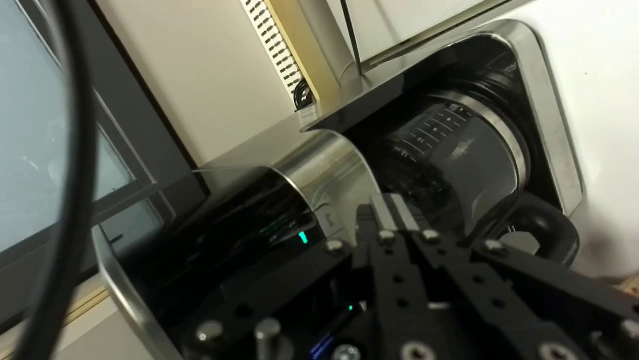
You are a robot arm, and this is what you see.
pixel of the coffee maker = (215, 240)
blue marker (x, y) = not in this picture
